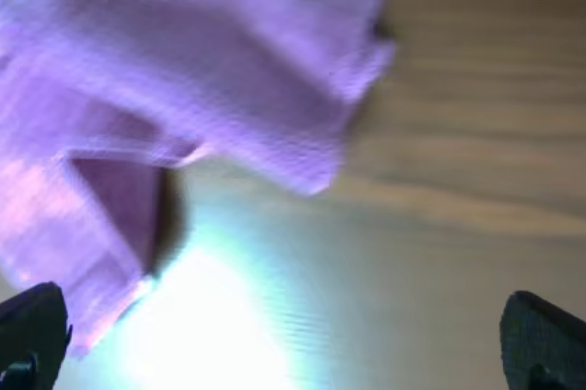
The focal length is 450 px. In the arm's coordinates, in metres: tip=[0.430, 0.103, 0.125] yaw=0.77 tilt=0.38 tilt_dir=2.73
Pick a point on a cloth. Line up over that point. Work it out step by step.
Cloth: at (111, 62)
Spot straight below the gripper: (321, 208)
Gap right in the image ≈ -0.087 m
Gap up in the image ≈ 0.068 m
Image right, in the arm's axes = (cos(yaw), sin(yaw)) = (cos(0.77), sin(0.77)) = (0.718, 0.696)
Image up, in the arm's axes = (-sin(yaw), cos(yaw)) = (-0.696, 0.718)
Move = gap right × image right + gap up × image up = -0.087 × (0.718, 0.696) + 0.068 × (-0.696, 0.718) = (-0.110, -0.012) m
New position = tip + move = (0.430, 0.103) + (-0.110, -0.012) = (0.320, 0.091) m
Distance to move = √((-0.110)² + (-0.012)²) = 0.111 m
Lined up before the move (within 0.02 m)? 0.111 ≥ 0.02, so no
